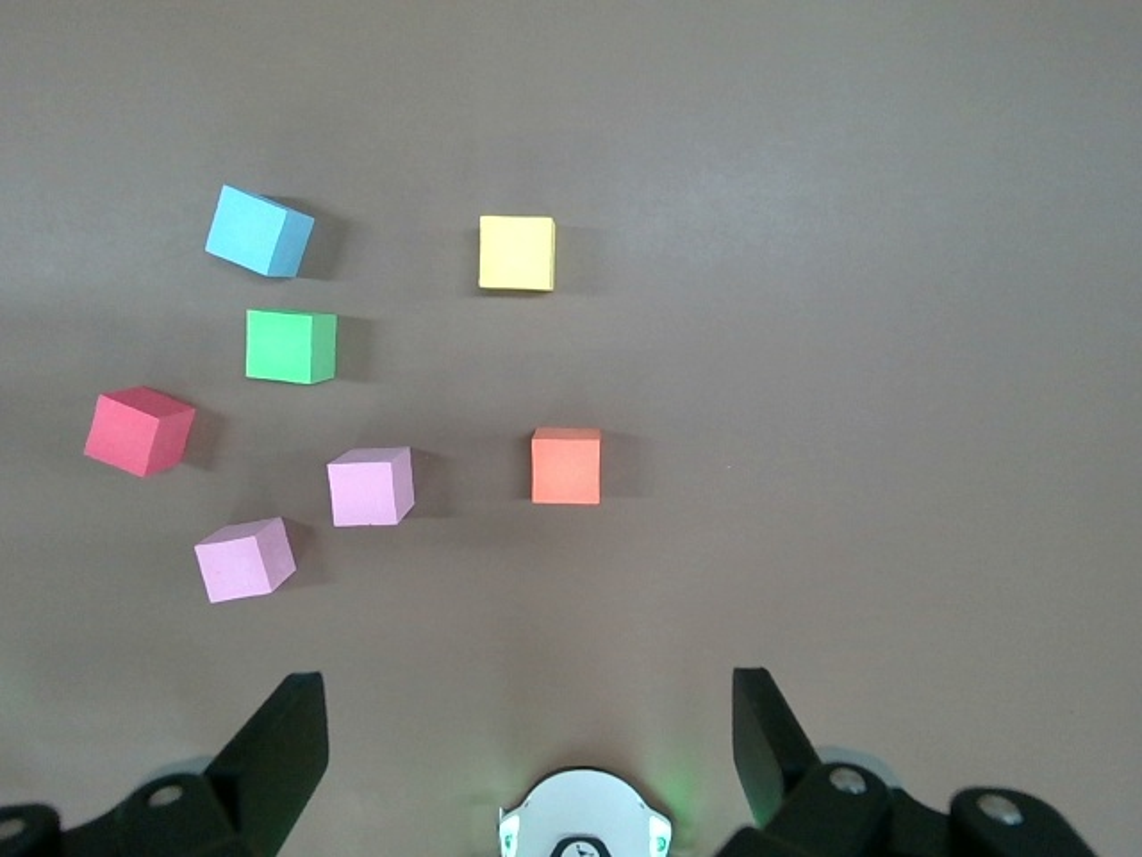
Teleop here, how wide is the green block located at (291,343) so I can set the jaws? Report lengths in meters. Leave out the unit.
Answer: 0.075
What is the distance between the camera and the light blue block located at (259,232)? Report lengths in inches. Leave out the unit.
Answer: 23.4
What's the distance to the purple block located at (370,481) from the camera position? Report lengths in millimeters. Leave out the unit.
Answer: 629
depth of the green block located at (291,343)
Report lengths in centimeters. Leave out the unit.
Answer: 61.2
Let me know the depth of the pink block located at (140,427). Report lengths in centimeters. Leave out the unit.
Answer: 62.8
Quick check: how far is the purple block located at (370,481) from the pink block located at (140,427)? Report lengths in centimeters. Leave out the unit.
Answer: 21.8
